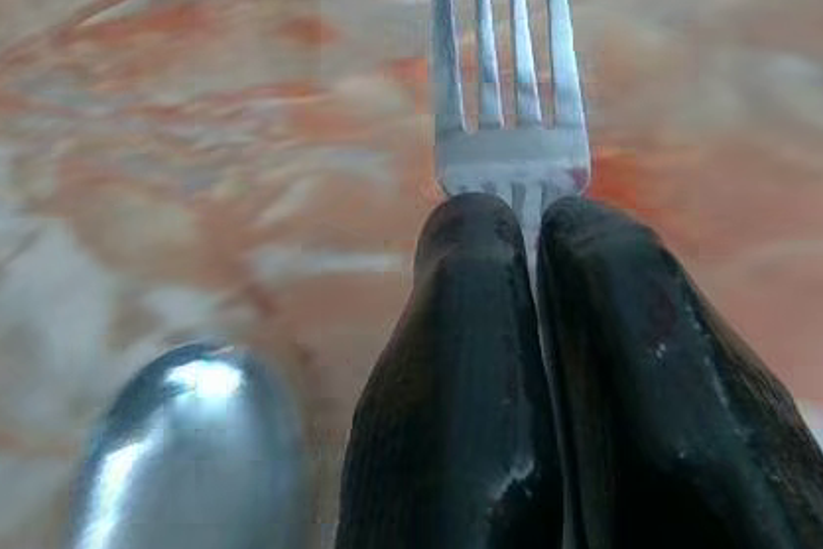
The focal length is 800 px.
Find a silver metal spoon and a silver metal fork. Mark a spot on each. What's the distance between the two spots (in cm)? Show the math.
Silver metal spoon: pixel (186, 530), depth ≈ 12.6 cm
Silver metal fork: pixel (522, 158), depth ≈ 12.1 cm
Difference across the image ≈ 7.9 cm
Depth difference = 12.6 - 12.1 = 0.5 cm
Distance = √(difference across the image² + depth difference²) = √(7.9² + 0.5²) = 7.9 cm
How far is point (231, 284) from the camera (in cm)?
18.7
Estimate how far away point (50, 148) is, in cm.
23.6
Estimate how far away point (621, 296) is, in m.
0.07
